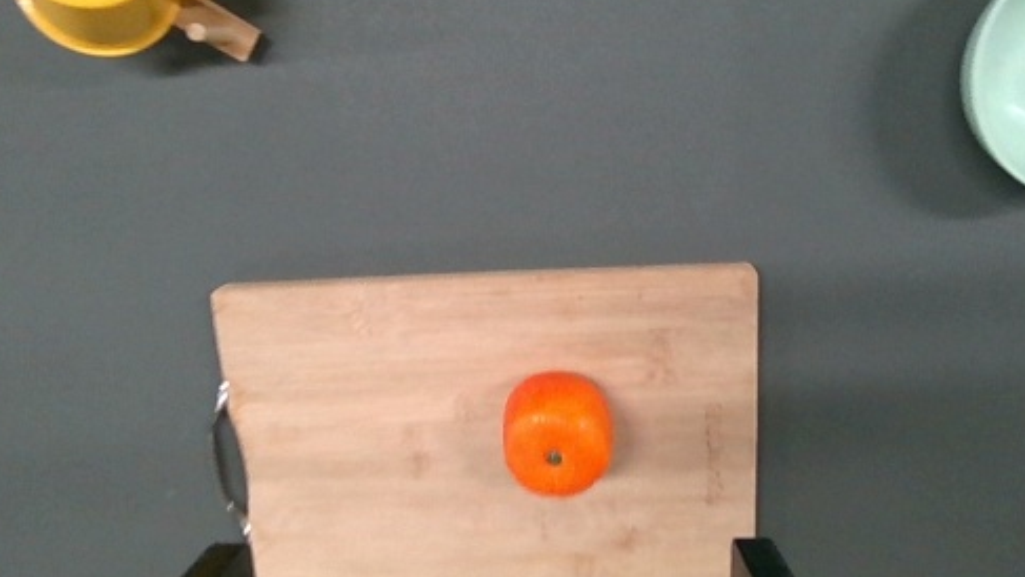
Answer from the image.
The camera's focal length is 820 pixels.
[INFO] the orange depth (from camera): 446 mm
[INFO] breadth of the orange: 61 mm
